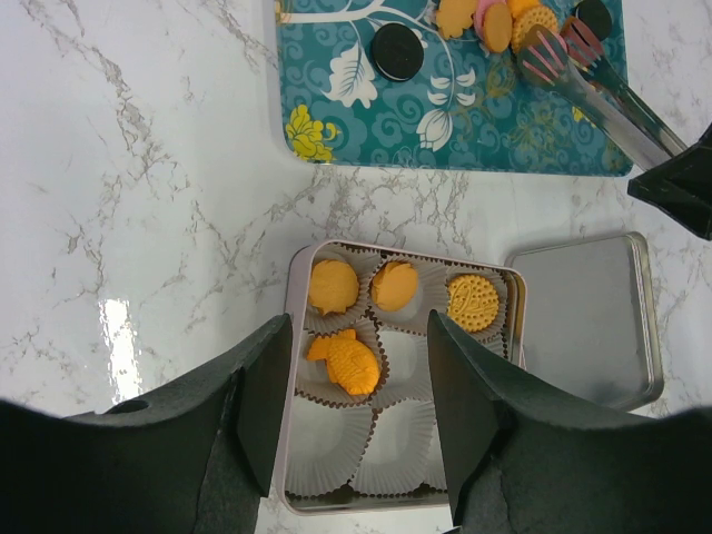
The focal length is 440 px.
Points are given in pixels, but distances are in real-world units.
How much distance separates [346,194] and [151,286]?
16.2 cm

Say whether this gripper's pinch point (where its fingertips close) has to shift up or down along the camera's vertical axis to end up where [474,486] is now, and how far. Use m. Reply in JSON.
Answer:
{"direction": "down", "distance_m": 0.026}

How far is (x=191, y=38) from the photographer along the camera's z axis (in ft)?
1.039

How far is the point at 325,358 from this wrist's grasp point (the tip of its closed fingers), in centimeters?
18.6

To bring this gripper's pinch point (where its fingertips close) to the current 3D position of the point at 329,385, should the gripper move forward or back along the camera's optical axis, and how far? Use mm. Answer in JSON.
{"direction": "forward", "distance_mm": 178}

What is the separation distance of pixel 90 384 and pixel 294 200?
189 mm

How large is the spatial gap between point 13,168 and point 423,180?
29.6 cm

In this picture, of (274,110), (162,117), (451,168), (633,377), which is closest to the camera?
(162,117)

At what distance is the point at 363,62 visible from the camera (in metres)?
0.362

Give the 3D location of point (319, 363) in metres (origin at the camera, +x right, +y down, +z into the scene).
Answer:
(-0.032, 0.072, 0.333)

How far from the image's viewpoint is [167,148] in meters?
0.308

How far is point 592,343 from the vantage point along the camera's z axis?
449 mm

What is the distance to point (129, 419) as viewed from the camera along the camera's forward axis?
6.2 centimetres

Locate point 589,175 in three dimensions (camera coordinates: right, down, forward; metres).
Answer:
(0.236, -0.097, 0.451)

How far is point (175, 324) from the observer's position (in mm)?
305

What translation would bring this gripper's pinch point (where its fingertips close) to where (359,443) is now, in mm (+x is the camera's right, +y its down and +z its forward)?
(0, 108, 165)

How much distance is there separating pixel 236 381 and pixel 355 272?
0.246 meters

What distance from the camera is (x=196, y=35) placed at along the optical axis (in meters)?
0.318

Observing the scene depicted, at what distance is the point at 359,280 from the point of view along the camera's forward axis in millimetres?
332

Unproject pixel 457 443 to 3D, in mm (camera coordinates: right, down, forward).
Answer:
(23, 42, 103)

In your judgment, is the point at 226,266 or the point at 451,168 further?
the point at 451,168

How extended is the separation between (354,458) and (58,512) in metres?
0.296

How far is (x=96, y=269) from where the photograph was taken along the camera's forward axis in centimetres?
28.8

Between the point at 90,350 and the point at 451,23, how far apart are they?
386mm

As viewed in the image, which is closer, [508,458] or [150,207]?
[508,458]

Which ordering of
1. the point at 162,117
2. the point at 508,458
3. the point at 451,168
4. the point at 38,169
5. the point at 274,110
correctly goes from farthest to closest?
the point at 451,168 → the point at 274,110 → the point at 162,117 → the point at 38,169 → the point at 508,458

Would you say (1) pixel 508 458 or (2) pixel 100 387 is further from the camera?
(2) pixel 100 387
